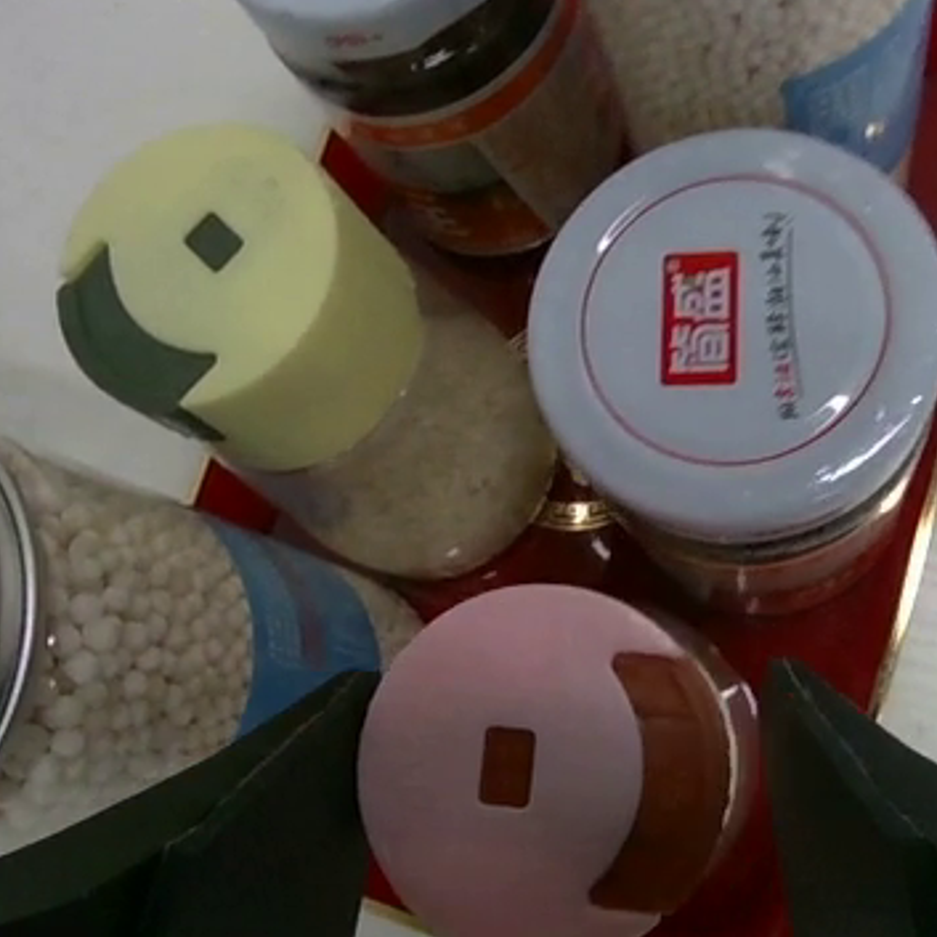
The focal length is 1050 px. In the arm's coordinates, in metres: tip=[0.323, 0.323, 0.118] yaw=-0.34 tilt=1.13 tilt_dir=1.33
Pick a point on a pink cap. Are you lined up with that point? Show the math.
Pink cap: at (524, 837)
Going straight down, the gripper lands at: (572, 688)
Gap right in the image ~ 0.003 m
Gap up in the image ~ -0.019 m
Image right, in the arm's axes = (cos(yaw), sin(yaw)) = (cos(-0.34), sin(-0.34)) = (0.943, -0.333)
Image up, in the arm's axes = (-sin(yaw), cos(yaw)) = (0.333, 0.943)
Move = gap right * image right + gap up * image up = 0.003 * (0.943, -0.333) + (-0.019) * (0.333, 0.943) = (-0.003, -0.019) m
New position = tip + move = (0.323, 0.323) + (-0.003, -0.019) = (0.320, 0.304) m
Length of the move = sqrt((-0.003)**2 + (-0.019)**2) = 0.019 m
Lined up (within 0.02 m)? 0.019 < 0.02, so yes
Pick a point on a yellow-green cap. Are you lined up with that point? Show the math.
Yellow-green cap: at (258, 306)
Going straight down, the gripper lands at: (572, 688)
Gap right in the image ~ -0.043 m
Gap up in the image ~ 0.056 m
Image right, in the arm's axes = (cos(yaw), sin(yaw)) = (cos(-0.34), sin(-0.34)) = (0.943, -0.333)
Image up, in the arm's axes = (-sin(yaw), cos(yaw)) = (0.333, 0.943)
Move = gap right * image right + gap up * image up = -0.043 * (0.943, -0.333) + 0.056 * (0.333, 0.943) = (-0.022, 0.067) m
New position = tip + move = (0.323, 0.323) + (-0.022, 0.067) = (0.301, 0.390) m
Length of the move = sqrt((-0.022)**2 + 0.067**2) = 0.071 m
Lined up (within 0.02 m)? 0.071 >= 0.02, so no
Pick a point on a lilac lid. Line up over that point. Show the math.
Lilac lid: at (741, 333)
Going straight down, the gripper lands at: (572, 688)
Gap right in the image ~ 0.027 m
Gap up in the image ~ 0.050 m
Image right, in the arm's axes = (cos(yaw), sin(yaw)) = (cos(-0.34), sin(-0.34)) = (0.943, -0.333)
Image up, in the arm's axes = (-sin(yaw), cos(yaw)) = (0.333, 0.943)
Move = gap right * image right + gap up * image up = 0.027 * (0.943, -0.333) + 0.050 * (0.333, 0.943) = (0.042, 0.038) m
New position = tip + move = (0.323, 0.323) + (0.042, 0.038) = (0.365, 0.361) m
Length of the move = sqrt(0.042**2 + 0.038**2) = 0.057 m
Already lined up (within 0.02 m)? 0.057 >= 0.02, so no
